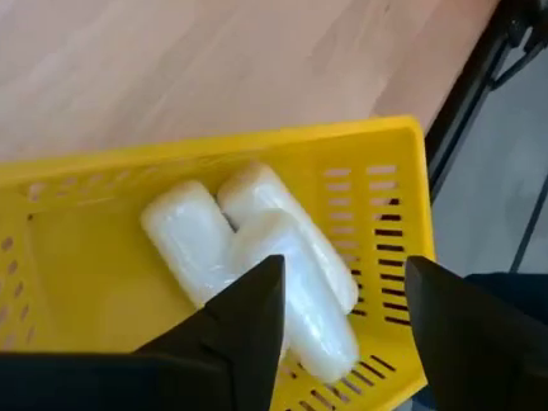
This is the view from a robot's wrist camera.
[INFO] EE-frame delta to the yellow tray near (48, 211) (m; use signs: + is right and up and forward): [-0.102, 0.002, 0.040]
